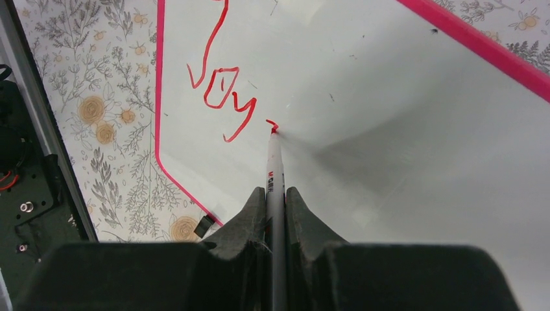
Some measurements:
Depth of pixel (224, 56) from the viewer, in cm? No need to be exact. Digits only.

18

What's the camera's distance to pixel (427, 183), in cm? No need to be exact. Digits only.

15

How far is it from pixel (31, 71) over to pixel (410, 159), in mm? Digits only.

515

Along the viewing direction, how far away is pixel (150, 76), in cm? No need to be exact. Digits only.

38

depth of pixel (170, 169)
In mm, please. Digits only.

318

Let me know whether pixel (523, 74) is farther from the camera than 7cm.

Yep

